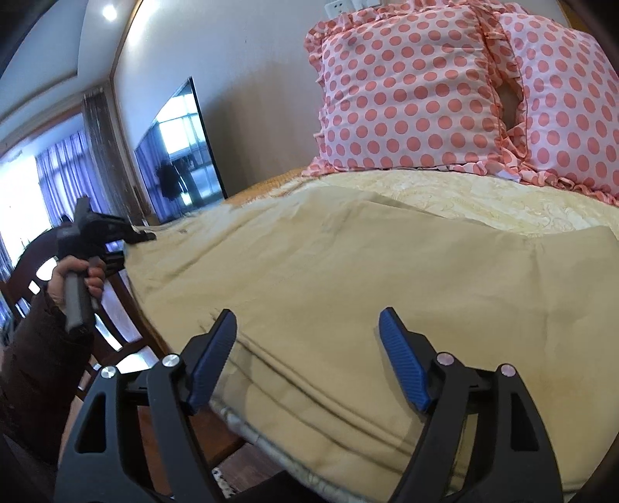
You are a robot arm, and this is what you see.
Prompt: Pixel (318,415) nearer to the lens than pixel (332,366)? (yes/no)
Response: yes

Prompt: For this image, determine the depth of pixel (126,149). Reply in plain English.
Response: About 225.6 cm.

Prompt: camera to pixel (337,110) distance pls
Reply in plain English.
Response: About 46.8 cm.

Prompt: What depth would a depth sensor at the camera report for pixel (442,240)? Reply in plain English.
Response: That's 16.1 cm.

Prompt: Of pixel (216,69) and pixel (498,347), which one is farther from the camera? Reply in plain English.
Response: I think pixel (216,69).

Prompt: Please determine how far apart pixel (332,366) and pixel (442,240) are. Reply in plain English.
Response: The distance is about 12.3 cm.

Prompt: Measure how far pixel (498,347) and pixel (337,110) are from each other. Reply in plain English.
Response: Somewhere around 53.6 cm.

